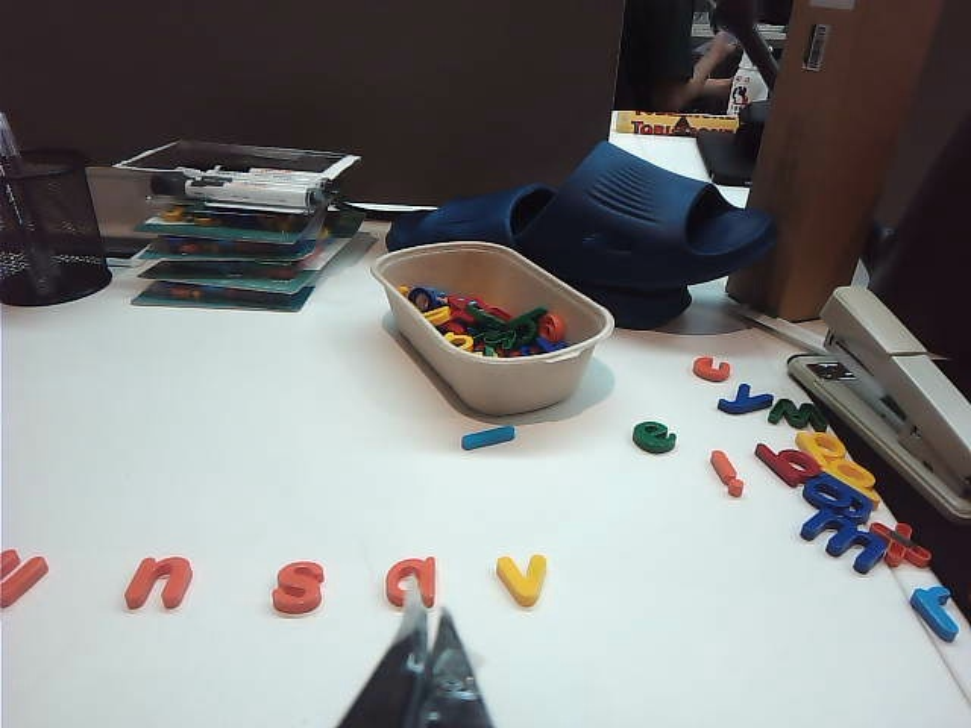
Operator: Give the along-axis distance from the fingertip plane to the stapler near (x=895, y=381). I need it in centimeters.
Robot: 26.3
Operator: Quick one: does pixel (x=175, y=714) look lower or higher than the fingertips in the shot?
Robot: lower
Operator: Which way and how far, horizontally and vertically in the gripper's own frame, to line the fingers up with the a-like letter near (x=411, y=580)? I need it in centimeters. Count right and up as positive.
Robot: [-3.0, -15.5]
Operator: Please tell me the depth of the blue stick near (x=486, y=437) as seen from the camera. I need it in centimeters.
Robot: 38.7
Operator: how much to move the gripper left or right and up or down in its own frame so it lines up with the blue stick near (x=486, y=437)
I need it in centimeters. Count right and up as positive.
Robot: [-0.1, -15.7]
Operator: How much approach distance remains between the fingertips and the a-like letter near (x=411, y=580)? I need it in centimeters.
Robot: 14.2
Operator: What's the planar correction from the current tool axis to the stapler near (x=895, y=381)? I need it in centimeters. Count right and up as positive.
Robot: [22.5, -12.8]
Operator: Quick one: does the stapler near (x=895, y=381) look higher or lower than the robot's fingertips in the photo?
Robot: higher
